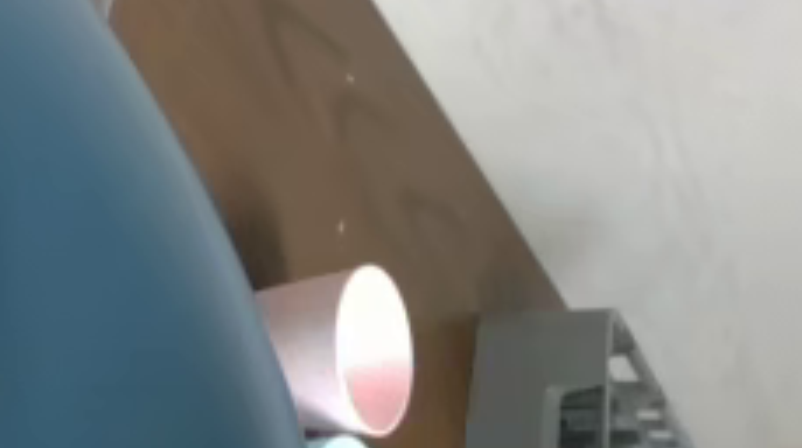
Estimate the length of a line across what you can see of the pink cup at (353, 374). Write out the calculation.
Actual size ~ 7.7 cm
Edges: (321, 276), (374, 436)
Size in the image = sqrt((374 - 321)**2 + (436 - 276)**2) = 169 px
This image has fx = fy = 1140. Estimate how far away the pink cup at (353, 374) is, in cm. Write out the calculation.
Depth = focal length * actual size / size in the image = 1140 * 7.7 / 169 = 51.9 cm
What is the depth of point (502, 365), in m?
0.83
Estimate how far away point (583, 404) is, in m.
0.79
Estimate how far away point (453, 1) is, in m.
0.77
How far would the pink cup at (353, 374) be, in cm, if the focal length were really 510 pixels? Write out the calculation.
Depth = focal length * actual size / size in the image = 510 * 7.7 / 169 = 23.2 cm
